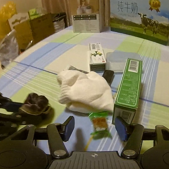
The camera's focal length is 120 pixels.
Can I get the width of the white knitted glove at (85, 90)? 0.085 m
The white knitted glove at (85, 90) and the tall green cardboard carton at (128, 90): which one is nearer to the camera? the tall green cardboard carton
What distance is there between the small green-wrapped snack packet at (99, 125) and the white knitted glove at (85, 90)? 0.059 m
